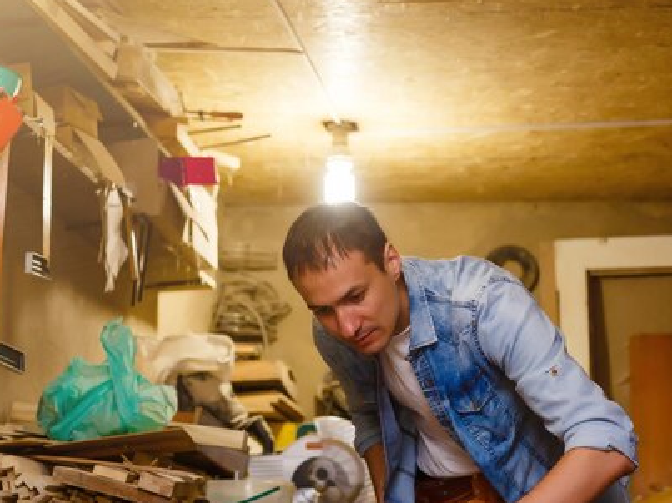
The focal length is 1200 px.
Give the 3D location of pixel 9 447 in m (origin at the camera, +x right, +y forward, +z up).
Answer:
(-0.76, 2.78, -0.46)

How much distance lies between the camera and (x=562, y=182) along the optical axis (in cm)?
578

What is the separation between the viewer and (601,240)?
18.1ft

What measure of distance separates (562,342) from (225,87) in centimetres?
264

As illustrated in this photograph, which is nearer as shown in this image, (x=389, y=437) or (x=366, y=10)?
(x=389, y=437)

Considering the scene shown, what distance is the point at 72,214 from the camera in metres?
3.73

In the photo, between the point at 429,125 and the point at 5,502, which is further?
the point at 429,125

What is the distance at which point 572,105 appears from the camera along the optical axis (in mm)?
4722

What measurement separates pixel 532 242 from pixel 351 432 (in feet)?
6.30

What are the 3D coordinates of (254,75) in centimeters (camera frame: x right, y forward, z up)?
(-30, 437, 64)

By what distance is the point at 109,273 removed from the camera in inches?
128

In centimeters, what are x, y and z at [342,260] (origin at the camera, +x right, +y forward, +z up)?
(1, 213, -2)

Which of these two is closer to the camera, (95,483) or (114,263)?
(95,483)

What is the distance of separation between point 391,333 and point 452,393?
0.54ft

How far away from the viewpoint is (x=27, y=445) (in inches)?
111

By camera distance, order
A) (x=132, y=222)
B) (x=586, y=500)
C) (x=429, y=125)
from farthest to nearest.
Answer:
(x=429, y=125), (x=132, y=222), (x=586, y=500)

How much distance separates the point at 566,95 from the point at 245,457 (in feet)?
6.21

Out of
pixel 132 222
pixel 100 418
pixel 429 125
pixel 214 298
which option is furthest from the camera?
pixel 214 298

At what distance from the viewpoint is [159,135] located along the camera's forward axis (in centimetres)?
384

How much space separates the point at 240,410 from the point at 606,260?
2.00 meters

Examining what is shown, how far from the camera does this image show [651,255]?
217 inches

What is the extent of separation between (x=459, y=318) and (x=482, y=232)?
3.99m

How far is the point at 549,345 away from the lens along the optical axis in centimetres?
206
